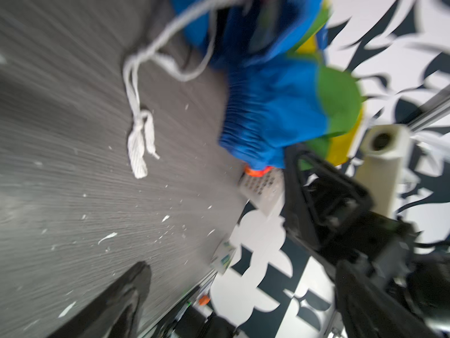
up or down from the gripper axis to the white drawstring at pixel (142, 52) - up
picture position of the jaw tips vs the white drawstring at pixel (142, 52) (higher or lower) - lower
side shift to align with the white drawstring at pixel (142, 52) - 6 cm left
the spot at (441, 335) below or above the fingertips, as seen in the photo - below
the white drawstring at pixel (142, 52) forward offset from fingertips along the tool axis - 8 cm
